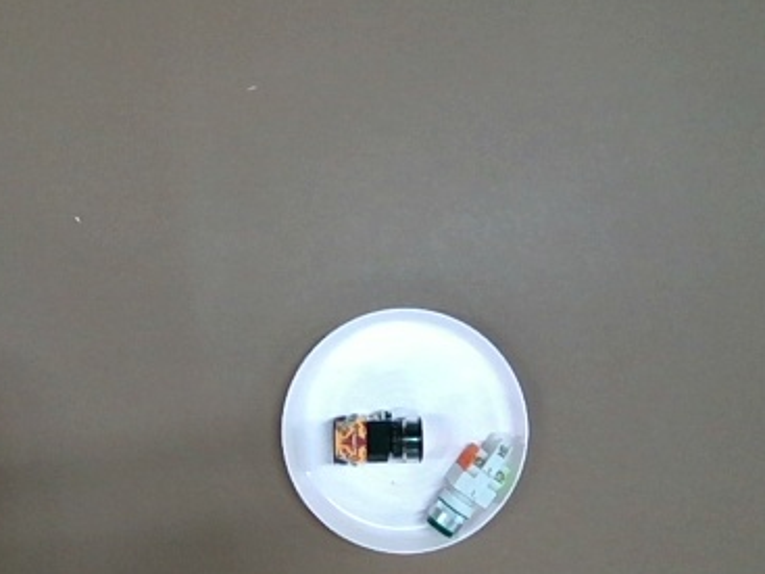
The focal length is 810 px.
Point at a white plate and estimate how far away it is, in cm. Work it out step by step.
Pixel: (417, 362)
Opposite edges: (282, 431), (528, 431)
Span in the image = 528 − 282 = 246 px
Real span ≈ 18.6 cm
Depth = focal length × real span / span in the image = 810 × 18.6 / 246 = 61.2 cm
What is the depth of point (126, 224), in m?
0.623
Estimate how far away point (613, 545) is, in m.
0.620
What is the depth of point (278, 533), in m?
0.627
